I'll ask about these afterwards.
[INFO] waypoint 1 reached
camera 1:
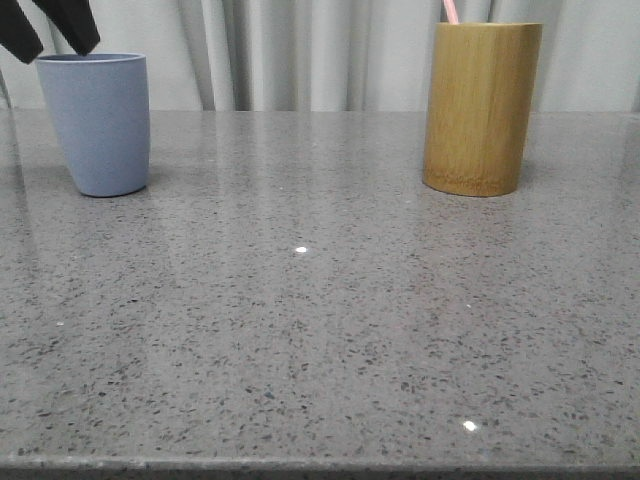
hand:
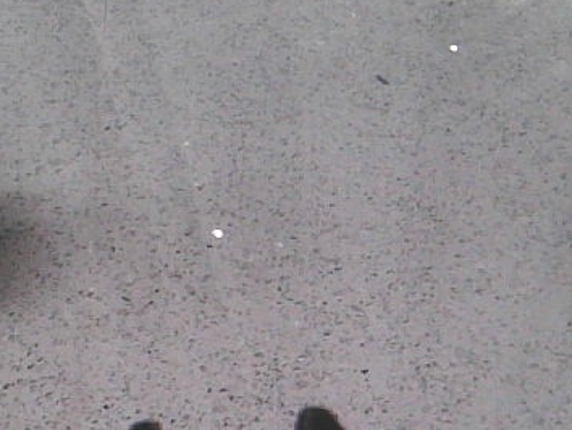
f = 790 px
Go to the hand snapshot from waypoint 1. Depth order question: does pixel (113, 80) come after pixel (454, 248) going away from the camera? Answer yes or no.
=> yes
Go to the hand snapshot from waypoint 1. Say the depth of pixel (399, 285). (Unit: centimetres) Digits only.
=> 36.3
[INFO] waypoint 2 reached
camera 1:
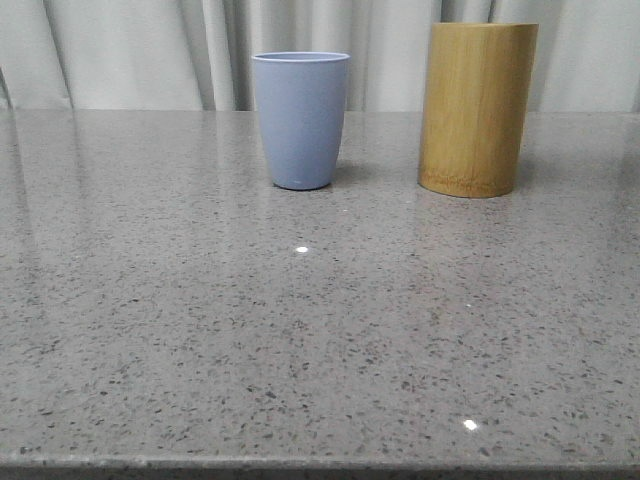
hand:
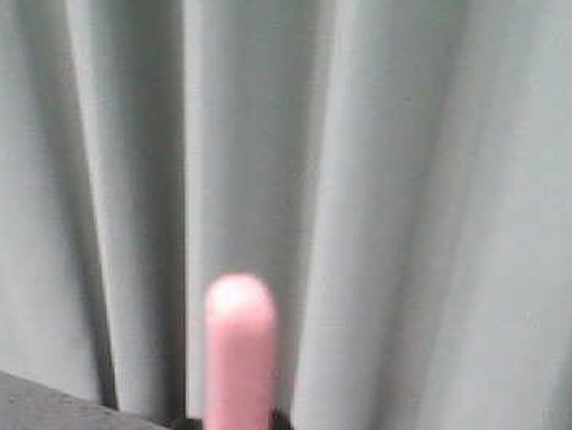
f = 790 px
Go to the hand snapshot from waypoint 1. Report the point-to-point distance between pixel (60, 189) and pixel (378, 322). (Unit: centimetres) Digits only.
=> 18.2
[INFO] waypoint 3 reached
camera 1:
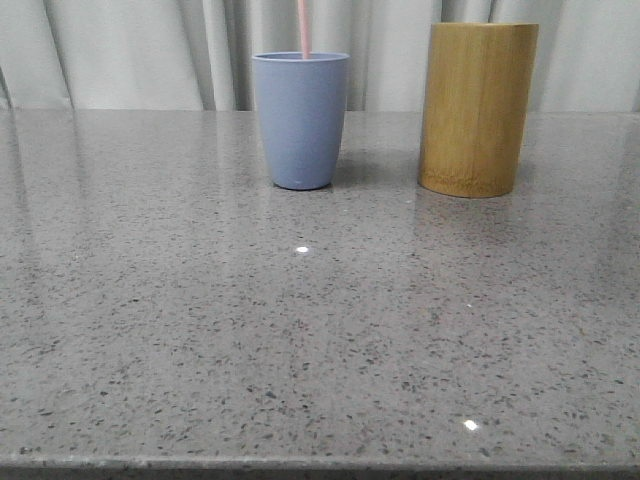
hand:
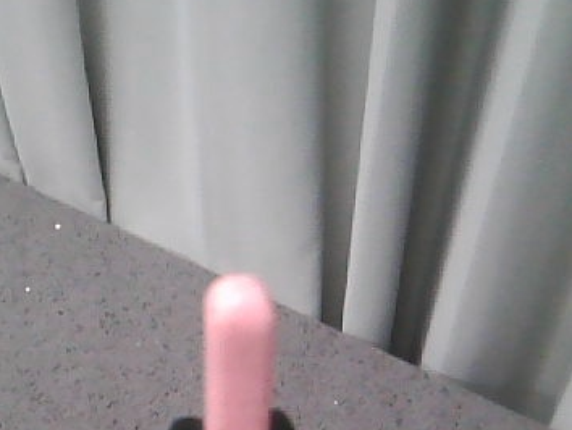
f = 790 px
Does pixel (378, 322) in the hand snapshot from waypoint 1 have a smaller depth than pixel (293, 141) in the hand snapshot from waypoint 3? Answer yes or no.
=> yes
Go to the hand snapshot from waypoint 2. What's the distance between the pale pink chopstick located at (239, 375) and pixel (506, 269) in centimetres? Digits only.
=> 41.9
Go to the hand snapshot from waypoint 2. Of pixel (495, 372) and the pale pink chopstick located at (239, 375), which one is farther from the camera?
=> pixel (495, 372)
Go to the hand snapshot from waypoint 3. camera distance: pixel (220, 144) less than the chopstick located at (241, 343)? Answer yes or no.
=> no
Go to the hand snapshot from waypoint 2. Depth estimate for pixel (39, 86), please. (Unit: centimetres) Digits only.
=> 54.4
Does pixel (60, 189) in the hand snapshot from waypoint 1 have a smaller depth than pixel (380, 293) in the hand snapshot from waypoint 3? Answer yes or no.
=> yes
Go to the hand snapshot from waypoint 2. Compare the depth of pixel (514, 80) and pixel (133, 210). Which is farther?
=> pixel (133, 210)
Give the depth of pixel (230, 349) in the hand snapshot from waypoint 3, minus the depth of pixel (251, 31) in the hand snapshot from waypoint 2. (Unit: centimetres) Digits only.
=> -39.5
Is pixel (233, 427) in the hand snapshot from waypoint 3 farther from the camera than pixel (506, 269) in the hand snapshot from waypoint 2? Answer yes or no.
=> no
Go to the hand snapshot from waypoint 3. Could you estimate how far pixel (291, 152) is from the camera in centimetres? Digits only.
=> 50.6
